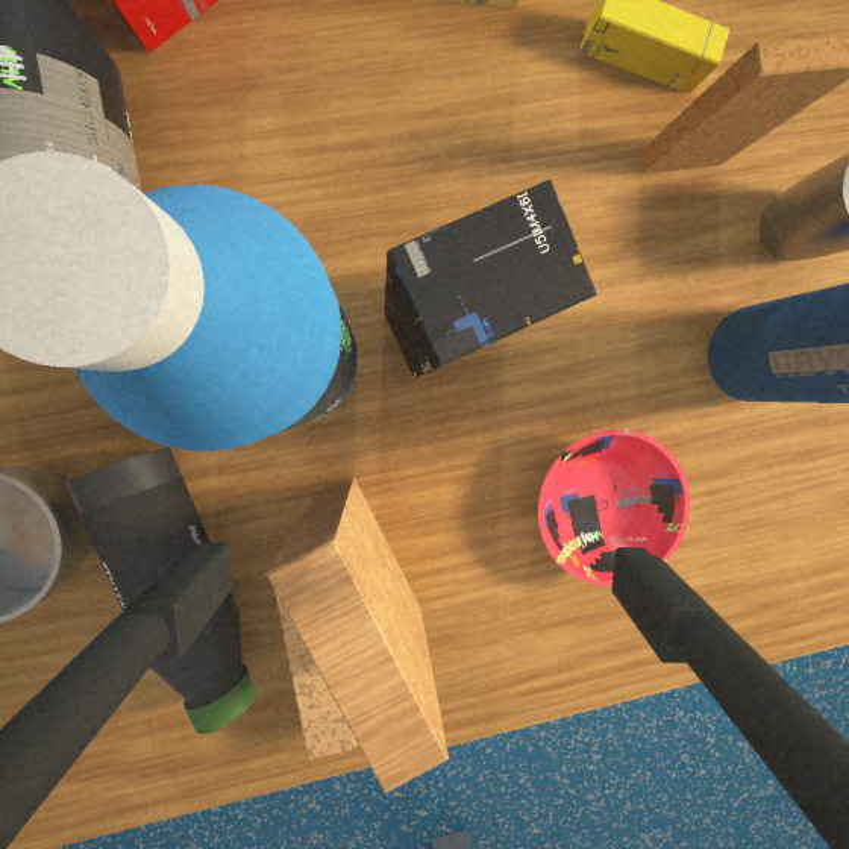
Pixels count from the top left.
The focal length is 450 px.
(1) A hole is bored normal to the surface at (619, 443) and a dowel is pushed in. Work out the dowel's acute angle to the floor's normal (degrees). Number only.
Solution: 51
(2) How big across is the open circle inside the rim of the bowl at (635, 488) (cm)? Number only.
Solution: 7.7
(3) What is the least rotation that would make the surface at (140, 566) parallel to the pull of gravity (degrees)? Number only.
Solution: 84
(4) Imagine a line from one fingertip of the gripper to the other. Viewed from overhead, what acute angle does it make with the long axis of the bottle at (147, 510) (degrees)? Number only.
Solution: 70
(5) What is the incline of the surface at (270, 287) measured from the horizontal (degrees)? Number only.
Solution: 59
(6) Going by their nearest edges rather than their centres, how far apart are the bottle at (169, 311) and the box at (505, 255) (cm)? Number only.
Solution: 1.9
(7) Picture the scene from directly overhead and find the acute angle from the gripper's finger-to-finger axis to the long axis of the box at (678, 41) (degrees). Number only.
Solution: 15
